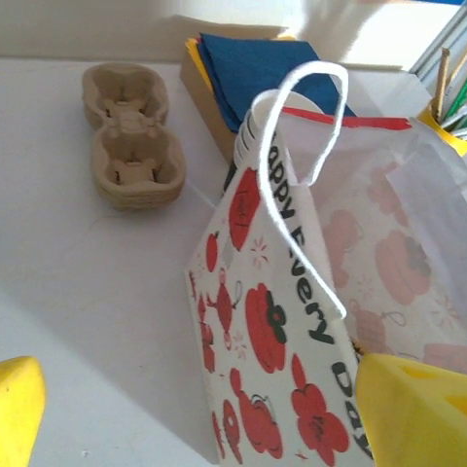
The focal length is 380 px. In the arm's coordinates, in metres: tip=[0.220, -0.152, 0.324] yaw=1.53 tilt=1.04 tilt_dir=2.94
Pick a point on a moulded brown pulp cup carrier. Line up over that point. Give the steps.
Moulded brown pulp cup carrier: at (137, 158)
Spot straight below the gripper: (114, 448)
Gap right in the image ≈ -0.008 m (measured parallel to the ground, though from here the point appears right of the landing spot)
Gap up in the image ≈ 0.318 m
Image right, in the arm's axes = (cos(yaw), sin(yaw)) = (cos(1.53), sin(1.53)) = (0.041, 0.999)
Image up, in the arm's axes = (-sin(yaw), cos(yaw)) = (-0.999, 0.041)
Move = gap right × image right + gap up × image up = -0.008 × (0.041, 0.999) + 0.318 × (-0.999, 0.041) = (-0.318, 0.005) m
Target = tip + move = (0.220, -0.152) + (-0.318, 0.005) = (-0.098, -0.147) m
Length of the move = √((-0.318)² + 0.005²) = 0.318 m
Lined up already (within 0.02 m)? 0.318 ≥ 0.02, so no
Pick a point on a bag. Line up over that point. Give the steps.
Bag: at (284, 233)
Spot straight below the gripper: (114, 448)
Gap right in the image ≈ 0.039 m
Gap up in the image ≈ 0.058 m
Image right, in the arm's axes = (cos(yaw), sin(yaw)) = (cos(1.53), sin(1.53)) = (0.041, 0.999)
Image up, in the arm's axes = (-sin(yaw), cos(yaw)) = (-0.999, 0.041)
Move = gap right × image right + gap up × image up = 0.039 × (0.041, 0.999) + 0.058 × (-0.999, 0.041) = (-0.056, 0.041) m
Target = tip + move = (0.220, -0.152) + (-0.056, 0.041) = (0.164, -0.111) m
Length of the move = √((-0.056)² + 0.041²) = 0.069 m
Lined up already (within 0.02 m)? 0.069 ≥ 0.02, so no
